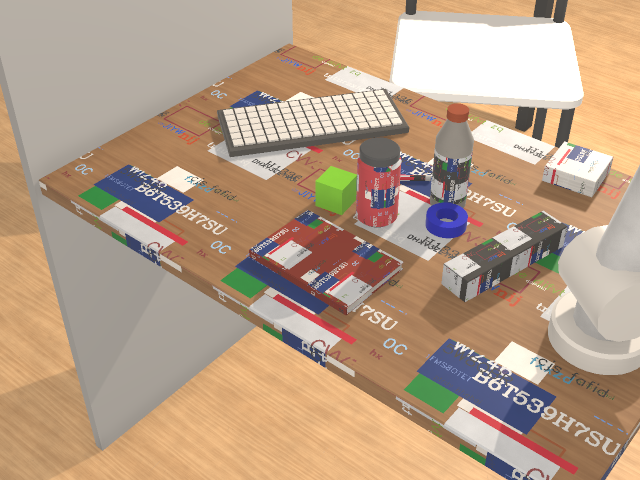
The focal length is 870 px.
Q1. Tell me the distance from the viewpoint to the bottle at 452,158. Measure in metres.
A1. Around 1.22 m.

Q2. Estimate, in the real 3D scene, the distance from the block at 335,190 to the box at 577,169. Measure in metres.
A2. Around 0.37 m, point to point.

Q3. Camera-to-point at 140,30 range (metres)?
A3. Approximately 1.39 m.

Q4. Please tell me the depth of the block at 335,190 as seen from the camera. Measure in metres.
A4. I'd say 1.26 m.

Q5. how far away is the box at 577,169 from the camera in this shot
Measure in metres.
A5. It's 1.32 m away.

Q6. Which is nearer to the camera, would you say: the point at 160,135 or the point at 331,415?
A6. The point at 160,135.

Q7. Would you say the point at 229,474 or the point at 255,197 is farther from the camera?
A7. The point at 229,474, it's more distant.

